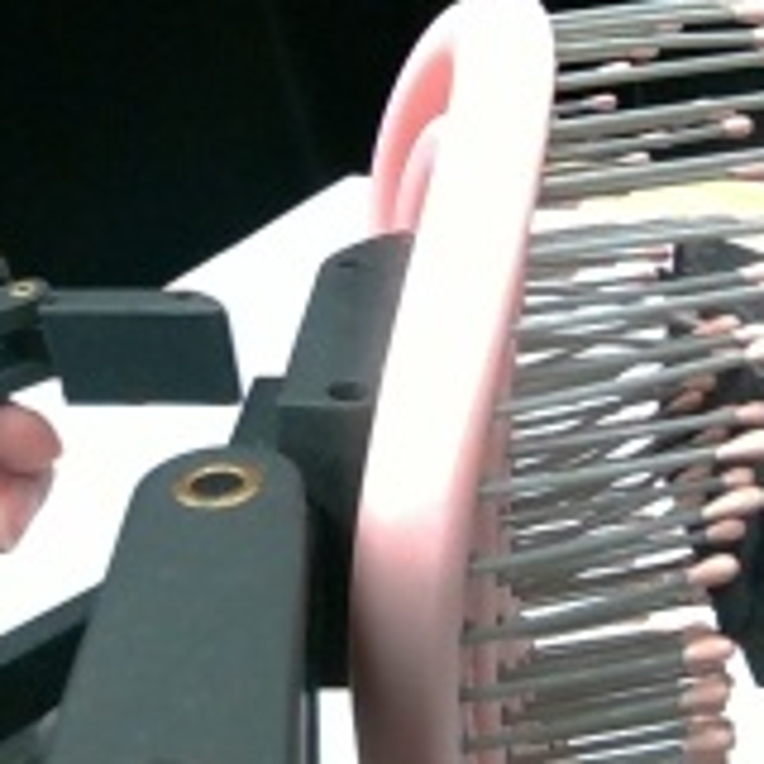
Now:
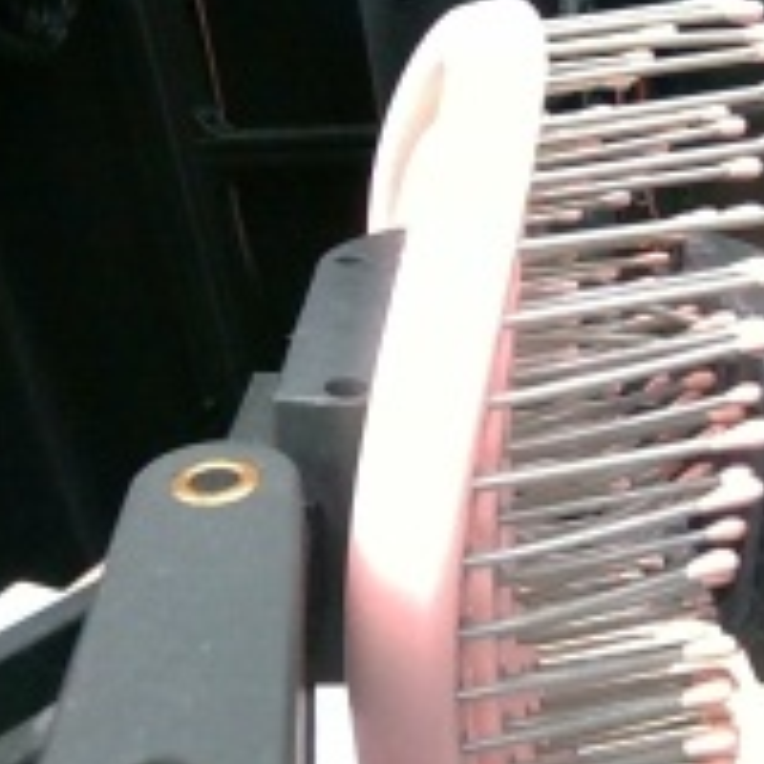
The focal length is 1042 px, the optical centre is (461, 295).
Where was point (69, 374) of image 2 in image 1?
[329, 101]
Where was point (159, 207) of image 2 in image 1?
out of view
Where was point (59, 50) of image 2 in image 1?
out of view
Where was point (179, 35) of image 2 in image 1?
out of view
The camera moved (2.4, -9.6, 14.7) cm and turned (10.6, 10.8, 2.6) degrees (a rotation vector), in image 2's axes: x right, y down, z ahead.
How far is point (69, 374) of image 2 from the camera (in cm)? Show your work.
Same point in image 1: (329, 101)
Lens distortion: small
With the camera's turn undone = (329, 101) rotated by (-10.6, -10.8, -2.6) degrees = (121, 303)
Parallax in y = 303 - 374 = -71 px
Pixels from centre = 303 - 295 = 8 px
Depth = (focal length * move down - pixels from centre * move ahead) / parallax = (1042 * (-9.6) - 8 * 14.7) / (-71) = (-10003.2 - 117.6) / (-71) = -10120.8 / (-71) = 142.5 cm
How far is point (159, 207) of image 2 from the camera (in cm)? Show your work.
Same point in image 1: out of view, so can't triangulate
Depth ~ 143.8 cm
